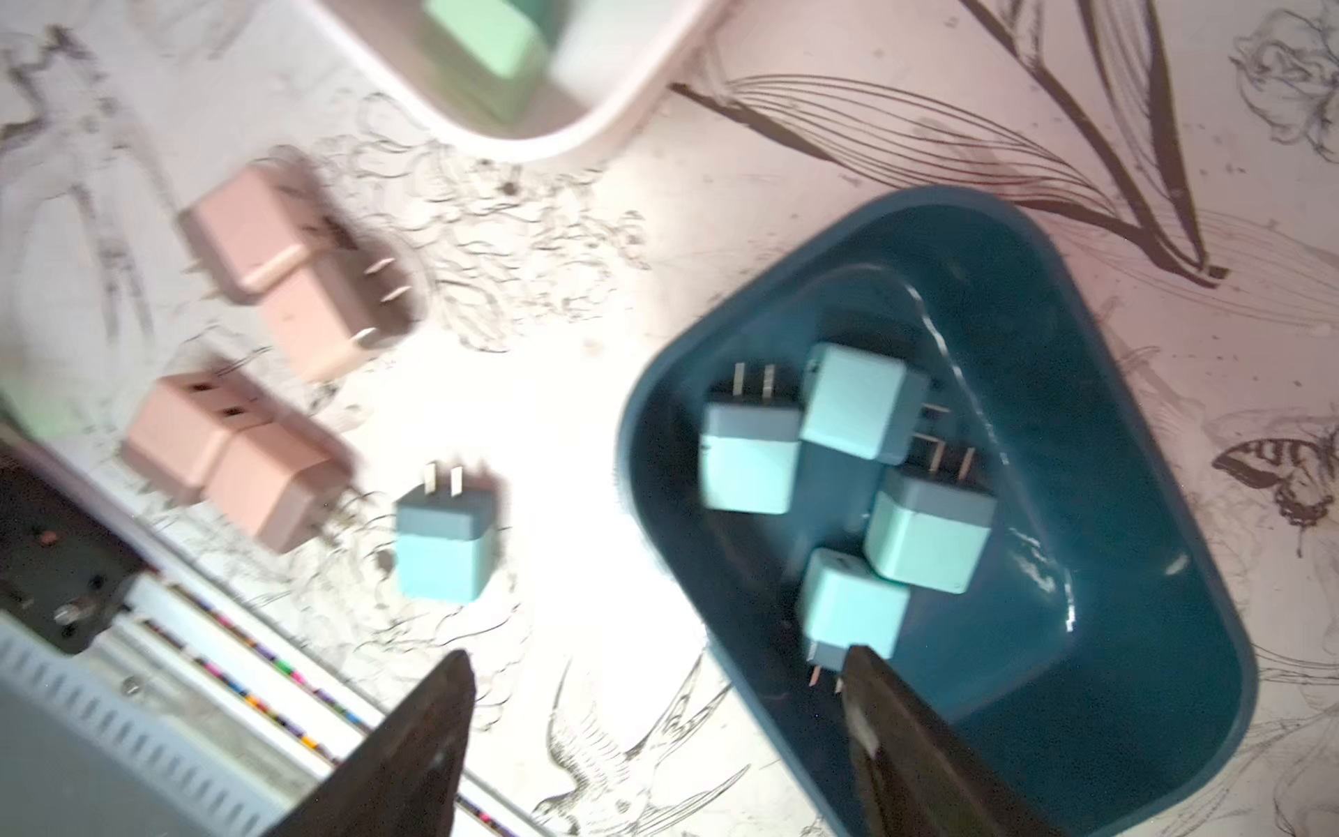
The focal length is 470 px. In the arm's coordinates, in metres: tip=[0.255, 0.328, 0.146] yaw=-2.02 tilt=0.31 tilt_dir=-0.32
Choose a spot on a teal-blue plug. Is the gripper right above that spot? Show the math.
Teal-blue plug: pixel (848, 605)
Going straight down, the gripper lands at: (674, 474)
Gap right in the picture ~ 0.080 m
Gap up in the picture ~ -0.049 m
Picture right, in the arm's axes = (cos(yaw), sin(yaw)) = (cos(-2.02), sin(-2.02)) = (-0.434, -0.901)
Picture up, in the arm's axes = (-sin(yaw), cos(yaw)) = (0.901, -0.434)
Move = gap right * picture right + gap up * picture up = 0.080 * (-0.434, -0.901) + (-0.049) * (0.901, -0.434) = (-0.079, -0.051) m
Goal = tip + move = (0.255, 0.328) + (-0.079, -0.051) = (0.176, 0.277) m
Distance to move = sqrt((-0.079)**2 + (-0.051)**2) = 0.094 m
Lined up (within 0.02 m)? 0.094 >= 0.02, so no
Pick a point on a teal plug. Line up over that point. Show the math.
Teal plug: pixel (750, 431)
Going straight down, the gripper lands at: (674, 474)
Gap right in the picture ~ 0.033 m
Gap up in the picture ~ 0.027 m
Picture right, in the arm's axes = (cos(yaw), sin(yaw)) = (cos(-2.02), sin(-2.02)) = (-0.434, -0.901)
Picture up, in the arm's axes = (-sin(yaw), cos(yaw)) = (0.901, -0.434)
Move = gap right * picture right + gap up * picture up = 0.033 * (-0.434, -0.901) + 0.027 * (0.901, -0.434) = (0.010, -0.041) m
Goal = tip + move = (0.255, 0.328) + (0.010, -0.041) = (0.265, 0.287) m
Distance to move = sqrt(0.010**2 + (-0.041)**2) = 0.042 m
Already lined up (within 0.02 m)? 0.042 >= 0.02, so no
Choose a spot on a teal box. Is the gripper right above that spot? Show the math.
Teal box: pixel (927, 533)
Going straight down, the gripper lands at: (674, 474)
Gap right in the picture ~ 0.112 m
Gap up in the picture ~ -0.016 m
Picture right, in the arm's axes = (cos(yaw), sin(yaw)) = (cos(-2.02), sin(-2.02)) = (-0.434, -0.901)
Picture up, in the arm's axes = (-sin(yaw), cos(yaw)) = (0.901, -0.434)
Move = gap right * picture right + gap up * picture up = 0.112 * (-0.434, -0.901) + (-0.016) * (0.901, -0.434) = (-0.063, -0.094) m
Goal = tip + move = (0.255, 0.328) + (-0.063, -0.094) = (0.192, 0.234) m
Distance to move = sqrt((-0.063)**2 + (-0.094)**2) = 0.113 m
Lined up (within 0.02 m)? 0.113 >= 0.02, so no
